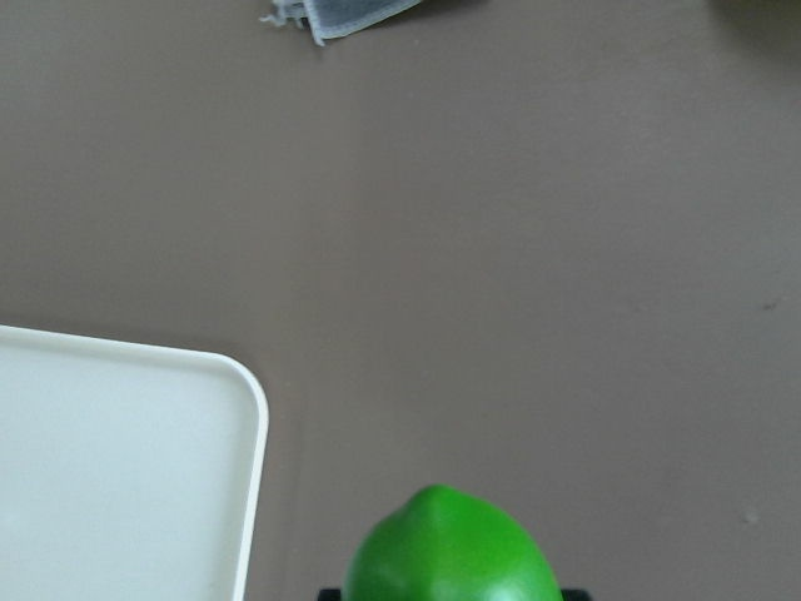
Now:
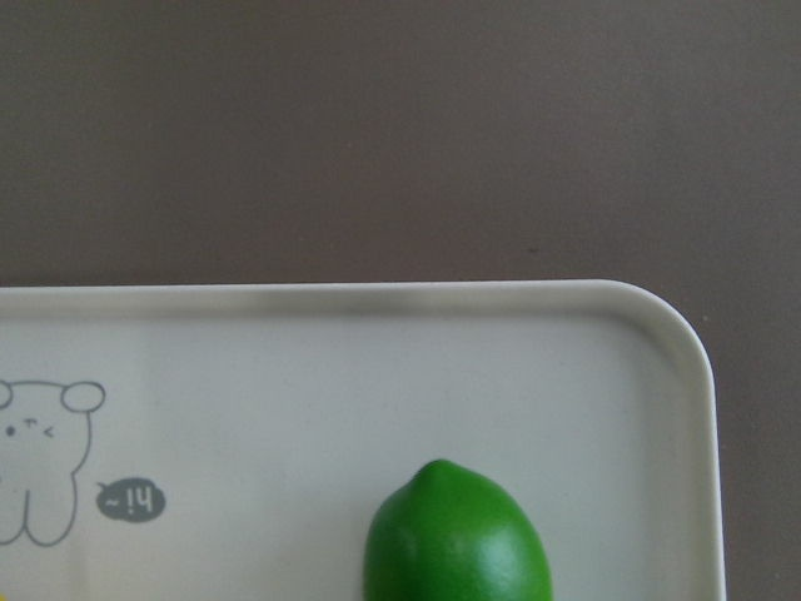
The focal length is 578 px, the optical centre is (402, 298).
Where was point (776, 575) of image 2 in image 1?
[293, 552]
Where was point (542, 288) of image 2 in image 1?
[191, 353]
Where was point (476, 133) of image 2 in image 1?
[183, 244]
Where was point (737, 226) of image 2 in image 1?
[318, 327]
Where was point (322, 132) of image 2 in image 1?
[97, 231]
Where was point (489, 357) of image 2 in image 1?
[162, 392]
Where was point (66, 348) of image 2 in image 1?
out of view
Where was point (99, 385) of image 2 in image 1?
out of view
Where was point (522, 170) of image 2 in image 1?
[205, 273]
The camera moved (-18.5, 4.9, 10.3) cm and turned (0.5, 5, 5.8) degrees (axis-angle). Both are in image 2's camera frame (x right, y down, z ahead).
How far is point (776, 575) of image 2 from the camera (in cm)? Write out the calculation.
Match in image 1: (293, 552)
Lens distortion: small
Without the rotation = (293, 552) rotated by (-0.5, -5, -5.8) degrees = (267, 575)
Parallax in x = 267 − 776 = -509 px
Pixels from centre = 267 − 402 = -135 px
Depth = (focal length × move right − pixels from centre × move ahead) / parallax = (578 × (-18.5) − (-135) × 10.3) / (-509) = (-10693 − (-1390.5)) / (-509) = -9302.5 / (-509) = 18.3 cm
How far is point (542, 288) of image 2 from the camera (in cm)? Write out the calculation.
Match in image 1: (191, 353)
Lens distortion: small
Without the rotation = (191, 353) rotated by (-0.5, -5, -5.8) degrees = (139, 385)
Parallax in x = 139 − 542 = -403 px
Pixels from centre = 139 − 402 = -263 px
Depth = (focal length × move right − pixels from centre × move ahead) / parallax = (578 × (-18.5) − (-263) × 10.3) / (-403) = (-10693 − (-2708.9)) / (-403) = -7984.1 / (-403) = 19.8 cm
